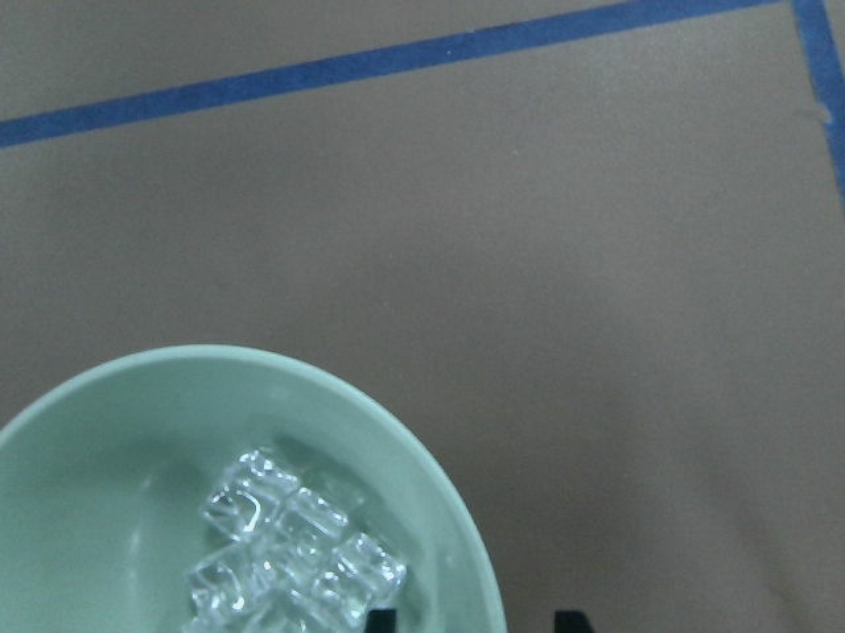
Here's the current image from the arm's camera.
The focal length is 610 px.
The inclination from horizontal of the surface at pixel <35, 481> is 73°.
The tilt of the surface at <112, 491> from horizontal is 53°.
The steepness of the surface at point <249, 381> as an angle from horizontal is 67°.
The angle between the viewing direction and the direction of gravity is 9°.
